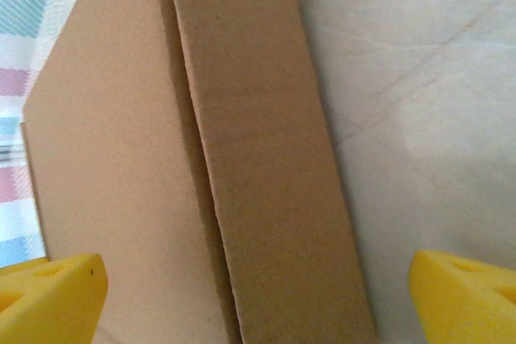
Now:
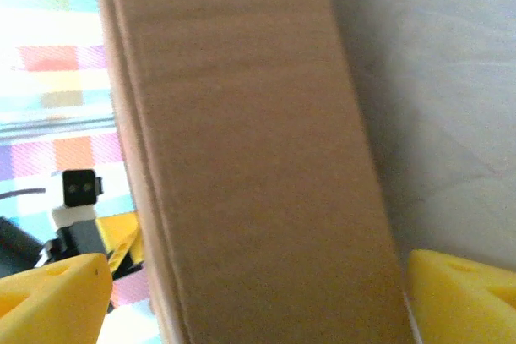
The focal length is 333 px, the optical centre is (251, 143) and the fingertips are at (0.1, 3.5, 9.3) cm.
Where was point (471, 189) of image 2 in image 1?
[349, 144]
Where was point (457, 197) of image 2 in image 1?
[341, 151]
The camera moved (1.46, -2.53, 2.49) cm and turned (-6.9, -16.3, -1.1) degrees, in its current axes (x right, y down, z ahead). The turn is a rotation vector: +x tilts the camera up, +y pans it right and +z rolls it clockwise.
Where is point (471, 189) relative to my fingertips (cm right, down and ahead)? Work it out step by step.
In image 1: (349, 144)
Lens distortion: small
Without the rotation = (349, 144) rotated by (6.9, 16.3, 1.1) degrees = (466, 104)
Shift in y = 104 - 189 = -85 px
Pixels from centre = 104 - 143 = -39 px
Depth = (focal length * move down - pixels from centre * move ahead) / shift = (333 * (-2.53) - (-39) * 2.49) / (-85) = (-842.49 - (-97.11)) / (-85) = -745.38 / (-85) = 8.8 cm
Right of the camera = (x - centre x) * depth / focal length = (471 - 251) * 8.8 / 333 = 5.8 cm
Down from the camera = (y - centre y) * depth / focal length = (189 - 143) * 8.8 / 333 = 1.2 cm
Offset = (right, down, depth) - fingertips = (5.8, 1.2, 8.8) - (0.1, 3.5, 9.3) = (5.7, -2.3, -0.5) cm
If I closed now, would that point be between the fingertips? no
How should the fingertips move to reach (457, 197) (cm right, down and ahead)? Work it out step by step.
In image 1: (341, 151)
Lens distortion: small
Without the rotation = (341, 151) rotated by (6.9, 16.3, 1.1) degrees = (455, 112)
Shift in y = 112 - 197 = -85 px
Pixels from centre = 112 - 143 = -31 px
Depth = (focal length * move down - pixels from centre * move ahead) / shift = (333 * (-2.53) - (-31) * 2.49) / (-85) = (-842.49 - (-77.19)) / (-85) = -765.3 / (-85) = 9.0 cm
Right of the camera = (x - centre x) * depth / focal length = (457 - 251) * 9.0 / 333 = 5.6 cm
Down from the camera = (y - centre y) * depth / focal length = (197 - 143) * 9.0 / 333 = 1.5 cm
Offset = (right, down, depth) - fingertips = (5.6, 1.5, 9.0) - (0.1, 3.5, 9.3) = (5.5, -2.0, -0.3) cm
If I closed now, would that point be between the fingertips? no
